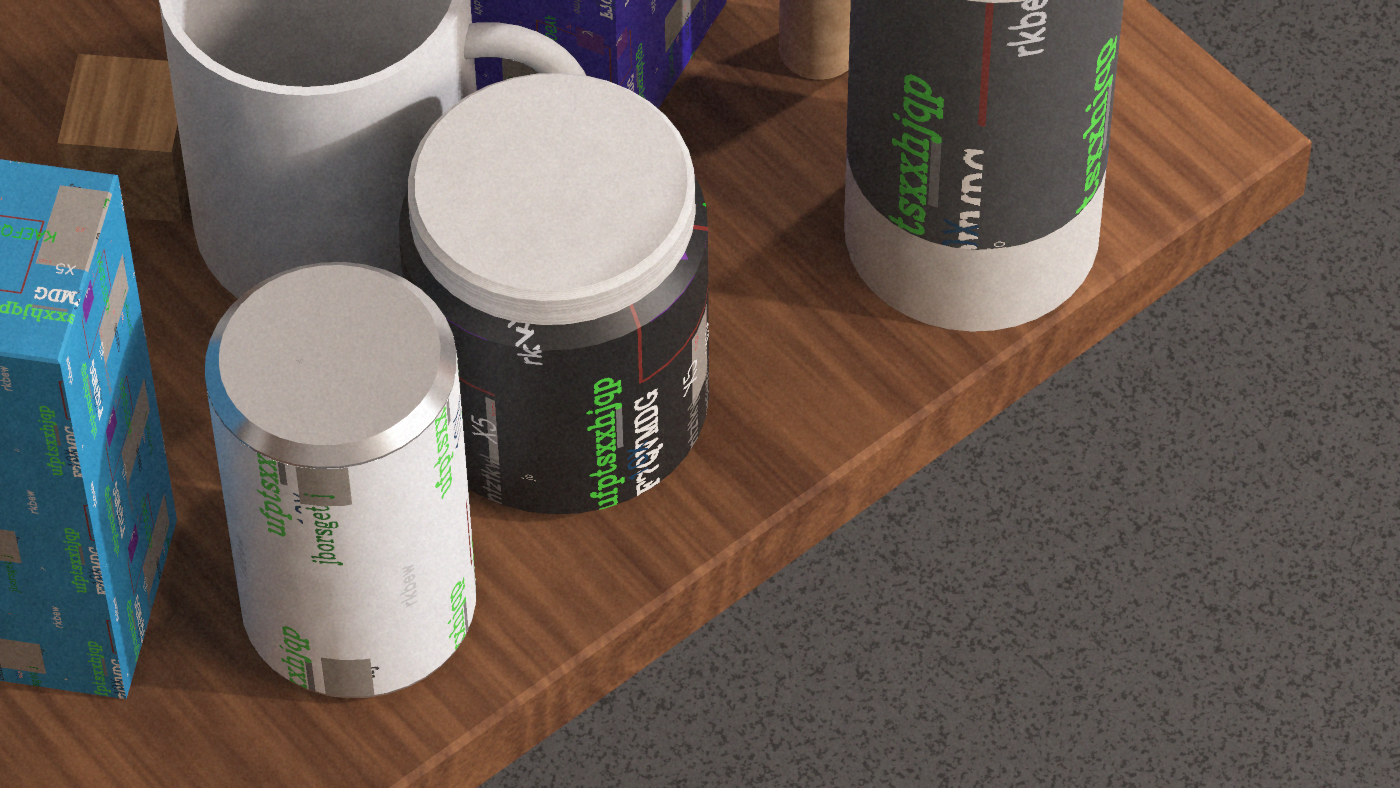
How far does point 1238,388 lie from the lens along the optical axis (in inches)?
84.59

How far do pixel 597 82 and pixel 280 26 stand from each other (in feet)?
0.453

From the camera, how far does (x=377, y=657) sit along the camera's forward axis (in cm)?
131.9

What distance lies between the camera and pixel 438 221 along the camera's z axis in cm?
130.3

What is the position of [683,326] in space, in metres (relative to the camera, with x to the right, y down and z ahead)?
(-0.005, -0.019, 1.326)

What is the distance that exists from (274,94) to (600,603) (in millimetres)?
170

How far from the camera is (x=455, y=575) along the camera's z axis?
1.317m

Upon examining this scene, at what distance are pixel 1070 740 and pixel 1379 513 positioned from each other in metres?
0.182

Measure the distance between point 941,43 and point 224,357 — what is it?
21.4 centimetres

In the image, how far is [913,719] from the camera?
2050 millimetres

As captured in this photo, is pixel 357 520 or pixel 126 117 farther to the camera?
pixel 126 117

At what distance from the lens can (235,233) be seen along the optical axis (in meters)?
1.390

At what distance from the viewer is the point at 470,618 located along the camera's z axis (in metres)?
1.346

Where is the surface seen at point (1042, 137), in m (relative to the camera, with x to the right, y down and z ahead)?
(0.095, -0.071, 1.341)

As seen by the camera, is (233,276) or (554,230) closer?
(554,230)

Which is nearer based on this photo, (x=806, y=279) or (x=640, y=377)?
(x=640, y=377)

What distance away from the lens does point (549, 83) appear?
1330mm

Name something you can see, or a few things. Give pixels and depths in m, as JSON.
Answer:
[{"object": "cube", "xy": [127, 132], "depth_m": 1.413}, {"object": "mug", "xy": [318, 142], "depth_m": 1.342}]
